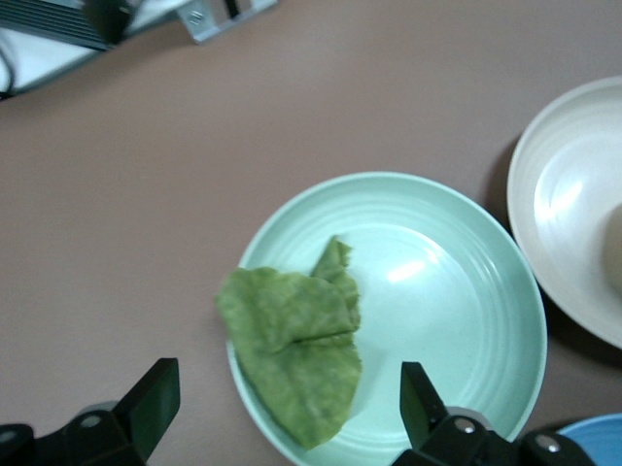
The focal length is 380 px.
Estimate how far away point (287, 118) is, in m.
0.305
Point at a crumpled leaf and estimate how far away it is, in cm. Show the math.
Pixel: (296, 335)
Endpoints: (282, 273), (336, 434)
Apparent size = √((336 - 282)² + (434 - 273)²) = 170 px
Actual size ≈ 10.4 cm
Depth = focal length × actual size / apparent size = 380 × 10.4 / 170 = 23.2 cm
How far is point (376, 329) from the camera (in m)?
0.255
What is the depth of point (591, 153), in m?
0.285
